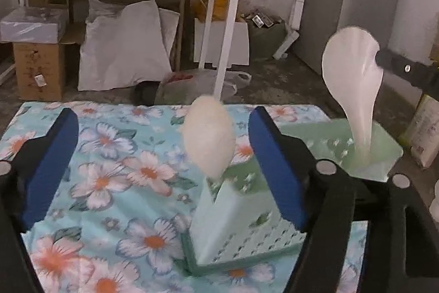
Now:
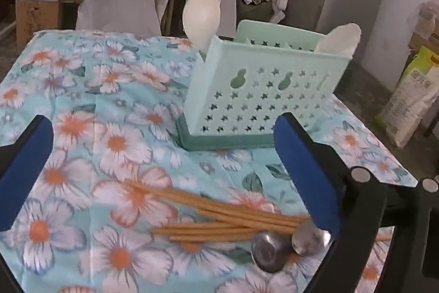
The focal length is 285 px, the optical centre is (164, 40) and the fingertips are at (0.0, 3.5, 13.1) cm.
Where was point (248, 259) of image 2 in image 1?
out of view
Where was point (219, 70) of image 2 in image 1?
[234, 220]
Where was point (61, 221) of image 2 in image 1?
out of view
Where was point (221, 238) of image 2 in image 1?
out of view
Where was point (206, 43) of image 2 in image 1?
[216, 176]
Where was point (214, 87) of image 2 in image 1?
[229, 230]
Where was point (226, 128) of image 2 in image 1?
[243, 253]
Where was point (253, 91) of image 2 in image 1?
[278, 223]
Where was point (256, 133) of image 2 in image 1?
[281, 248]
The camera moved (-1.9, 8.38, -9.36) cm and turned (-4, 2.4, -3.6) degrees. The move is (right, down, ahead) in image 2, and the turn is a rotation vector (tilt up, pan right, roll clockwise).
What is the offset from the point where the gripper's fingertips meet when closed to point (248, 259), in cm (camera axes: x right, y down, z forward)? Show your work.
In image 1: out of view, so can't triangulate
Depth: about 17.5 cm
Right of the camera: about 7.0 cm
Down from the camera: about 18.1 cm
From the fingertips = (right, down, depth) - fingertips = (7.0, 18.1, 17.5) - (0.0, 3.5, 13.1) = (7.0, 14.6, 4.4) cm
Would closing now pinch that exact spot? no
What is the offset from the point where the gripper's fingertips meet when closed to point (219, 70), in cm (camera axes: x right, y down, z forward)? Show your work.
In image 1: (234, 220)
Lens distortion: too large to triangulate
Depth: about 26.3 cm
Right of the camera = (x - centre x) * depth / focal length = (219 - 164) * 26.3 / 285 = 5.1 cm
Down from the camera = (y - centre y) * depth / focal length = (70 - 40) * 26.3 / 285 = 2.8 cm
From the fingertips = (right, down, depth) - fingertips = (5.1, 2.8, 26.3) - (0.0, 3.5, 13.1) = (5.1, -0.7, 13.2) cm
Would closing now pinch that exact spot? no
